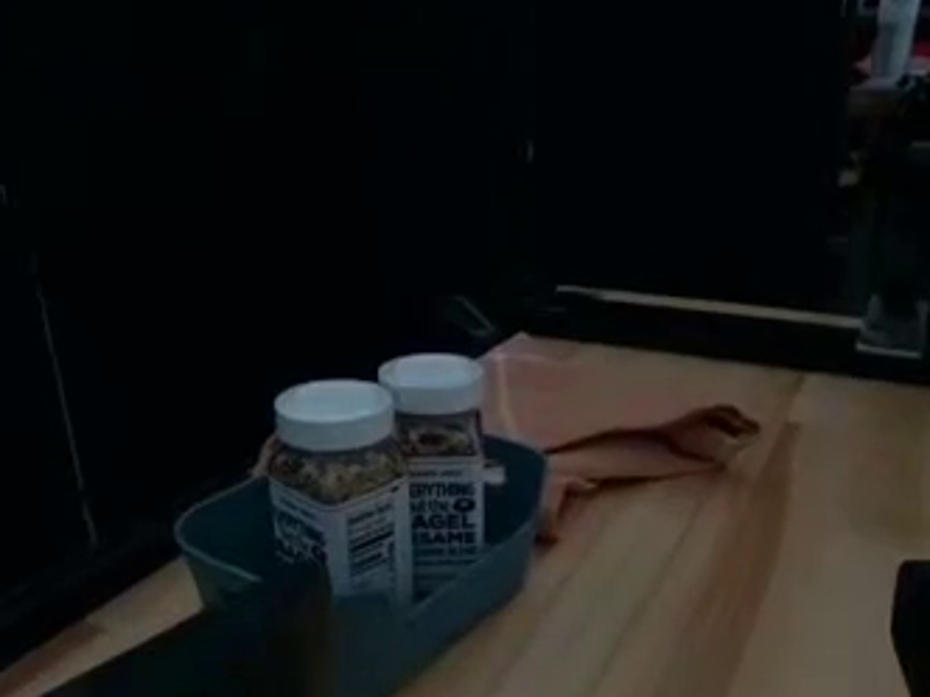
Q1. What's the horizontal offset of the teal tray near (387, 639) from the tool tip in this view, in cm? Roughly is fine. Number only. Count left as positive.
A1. 7

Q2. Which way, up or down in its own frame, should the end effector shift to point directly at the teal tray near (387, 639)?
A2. down

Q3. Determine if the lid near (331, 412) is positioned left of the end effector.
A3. Yes.

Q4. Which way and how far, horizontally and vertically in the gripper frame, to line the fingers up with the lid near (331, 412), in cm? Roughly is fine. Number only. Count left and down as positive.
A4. [9, 5]

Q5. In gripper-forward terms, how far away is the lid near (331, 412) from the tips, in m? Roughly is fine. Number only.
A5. 0.23

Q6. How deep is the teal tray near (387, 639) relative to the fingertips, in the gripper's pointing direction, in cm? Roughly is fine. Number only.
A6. 20

